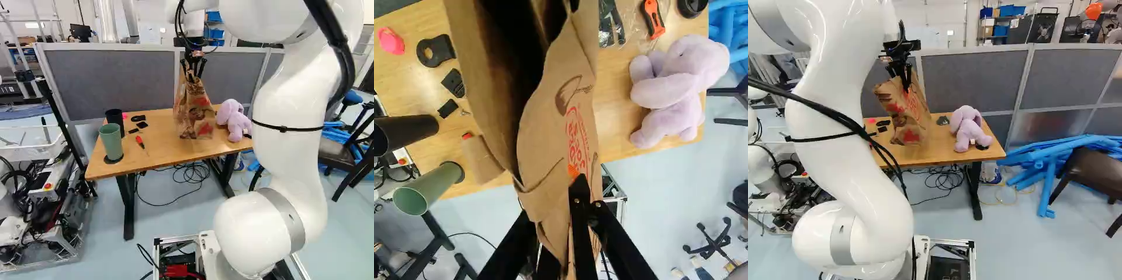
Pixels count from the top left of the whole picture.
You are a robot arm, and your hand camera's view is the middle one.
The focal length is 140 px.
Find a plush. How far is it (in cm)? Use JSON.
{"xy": [672, 87], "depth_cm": 30.4}
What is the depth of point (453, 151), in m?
0.483
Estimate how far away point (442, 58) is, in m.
0.380
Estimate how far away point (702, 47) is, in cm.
26.7
